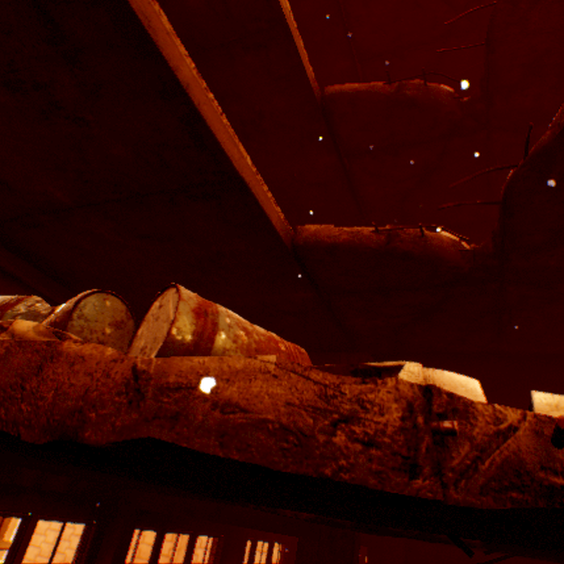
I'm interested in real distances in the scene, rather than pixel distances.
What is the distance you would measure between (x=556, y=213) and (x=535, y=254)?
2.59 feet

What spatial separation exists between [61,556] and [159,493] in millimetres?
52672

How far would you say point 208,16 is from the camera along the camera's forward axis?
20.7ft

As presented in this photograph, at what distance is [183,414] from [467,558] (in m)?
11.6

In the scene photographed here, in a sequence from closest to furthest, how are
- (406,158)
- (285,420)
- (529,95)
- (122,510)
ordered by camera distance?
(285,420), (529,95), (406,158), (122,510)

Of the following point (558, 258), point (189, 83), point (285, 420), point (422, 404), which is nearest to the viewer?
point (285, 420)

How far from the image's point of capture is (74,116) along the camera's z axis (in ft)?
14.3

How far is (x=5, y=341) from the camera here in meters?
1.45

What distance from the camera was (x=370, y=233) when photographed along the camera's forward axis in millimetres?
5330

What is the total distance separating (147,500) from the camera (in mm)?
8331

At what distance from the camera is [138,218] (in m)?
5.68

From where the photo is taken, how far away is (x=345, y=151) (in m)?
7.90

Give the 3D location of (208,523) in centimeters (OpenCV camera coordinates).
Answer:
(-200, 666, 1143)

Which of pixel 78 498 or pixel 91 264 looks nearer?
pixel 91 264

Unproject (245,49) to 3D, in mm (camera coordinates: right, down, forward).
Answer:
(-543, -3546, 6604)

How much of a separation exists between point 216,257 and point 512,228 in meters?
3.84

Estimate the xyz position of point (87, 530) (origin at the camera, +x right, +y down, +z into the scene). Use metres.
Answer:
(-3.76, 4.84, 8.19)

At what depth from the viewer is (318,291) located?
6638 mm

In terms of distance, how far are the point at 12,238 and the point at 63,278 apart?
1130 millimetres

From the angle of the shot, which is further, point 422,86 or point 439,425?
point 422,86

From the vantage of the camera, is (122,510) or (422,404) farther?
(122,510)

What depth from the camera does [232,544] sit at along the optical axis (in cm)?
1202

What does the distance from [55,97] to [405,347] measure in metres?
6.48
